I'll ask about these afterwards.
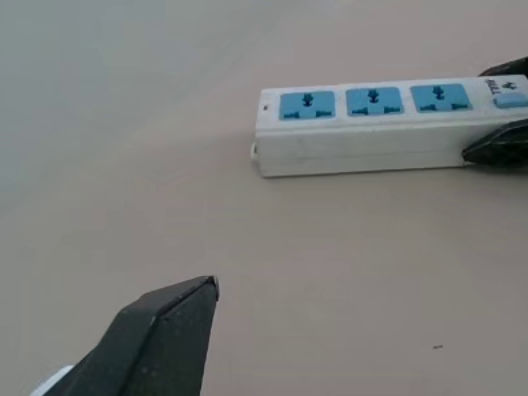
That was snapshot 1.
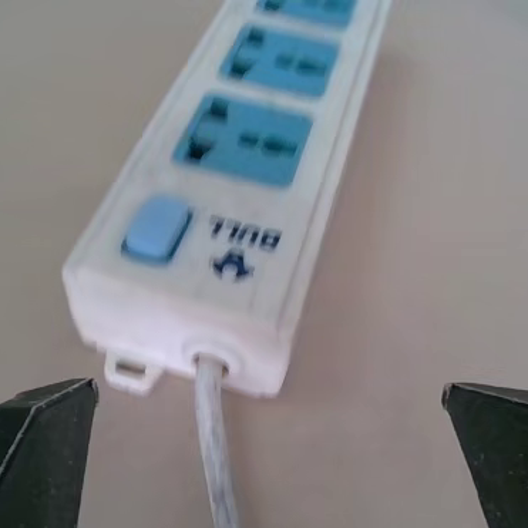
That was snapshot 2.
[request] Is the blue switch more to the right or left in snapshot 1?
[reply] Right
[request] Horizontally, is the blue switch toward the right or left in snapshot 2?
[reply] Left
